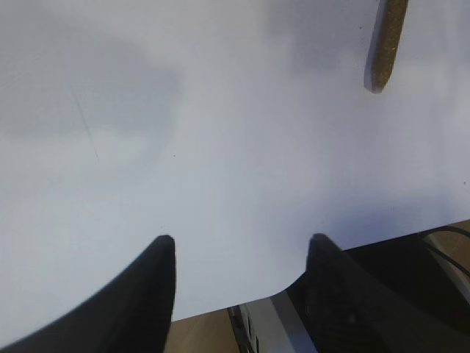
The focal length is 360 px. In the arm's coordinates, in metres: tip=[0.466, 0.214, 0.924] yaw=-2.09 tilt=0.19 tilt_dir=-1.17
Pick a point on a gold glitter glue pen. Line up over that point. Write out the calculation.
Gold glitter glue pen: at (393, 12)
Where the gripper would land: (215, 162)
Gap right in the image ≈ 0.123 m
Gap up in the image ≈ 0.105 m
Image right, in the arm's axes = (cos(yaw), sin(yaw)) = (cos(-2.09), sin(-2.09)) = (-0.496, -0.868)
Image up, in the arm's axes = (-sin(yaw), cos(yaw)) = (0.868, -0.496)
Move = gap right × image right + gap up × image up = 0.123 × (-0.496, -0.868) + 0.105 × (0.868, -0.496) = (0.030, -0.159) m
Goal = tip + move = (0.466, 0.214) + (0.030, -0.159) = (0.496, 0.055) m
Distance to move = √(0.030² + (-0.159)²) = 0.162 m
Lined up already (within 0.02 m)? 0.162 ≥ 0.02, so no
